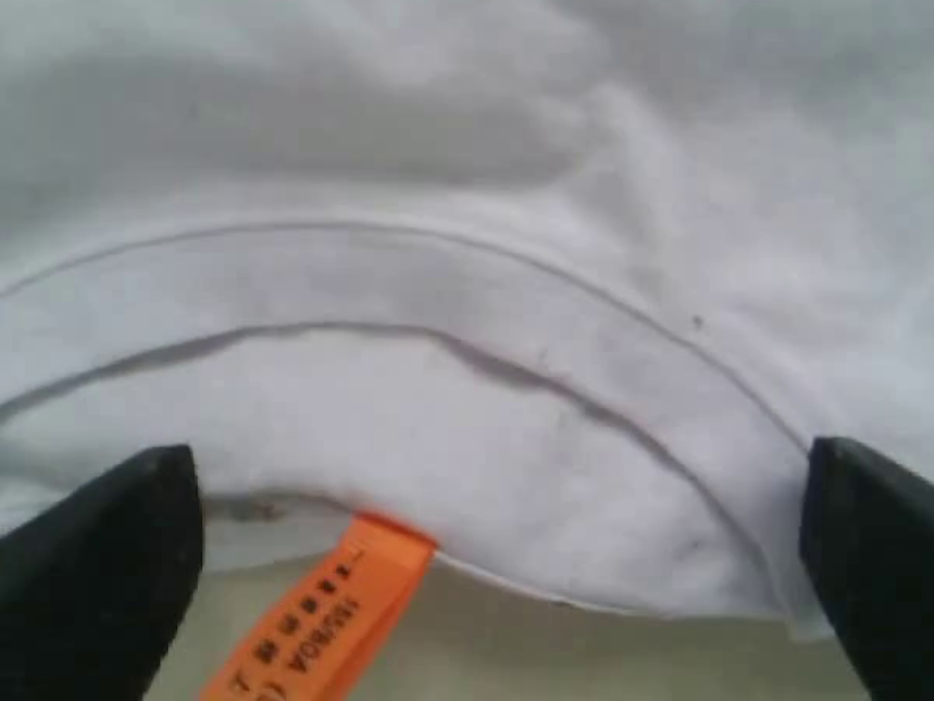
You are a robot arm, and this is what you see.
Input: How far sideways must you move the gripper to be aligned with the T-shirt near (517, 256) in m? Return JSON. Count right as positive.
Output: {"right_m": 0.002}
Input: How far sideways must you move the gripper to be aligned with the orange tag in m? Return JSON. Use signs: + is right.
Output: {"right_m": -0.027}
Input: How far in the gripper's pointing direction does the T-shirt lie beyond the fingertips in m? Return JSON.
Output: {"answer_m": 0.028}
